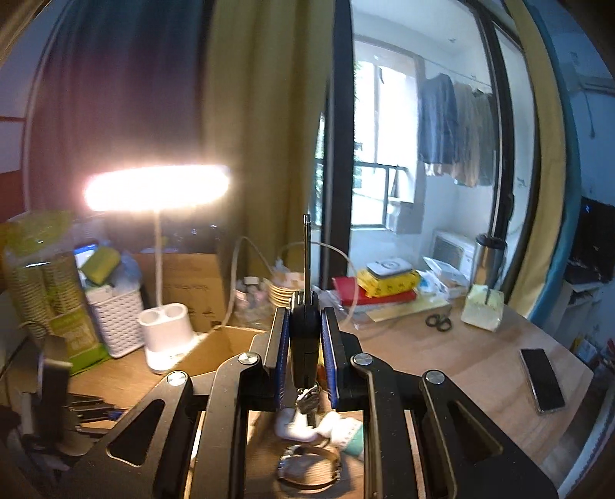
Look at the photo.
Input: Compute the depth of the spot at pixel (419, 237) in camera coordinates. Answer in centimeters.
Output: approx. 226.2 centimeters
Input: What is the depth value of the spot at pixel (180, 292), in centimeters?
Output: approx. 38.1 centimeters
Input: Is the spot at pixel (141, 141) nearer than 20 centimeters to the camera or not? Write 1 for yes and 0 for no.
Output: 0
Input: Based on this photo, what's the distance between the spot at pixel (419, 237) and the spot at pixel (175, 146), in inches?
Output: approx. 93.8 inches
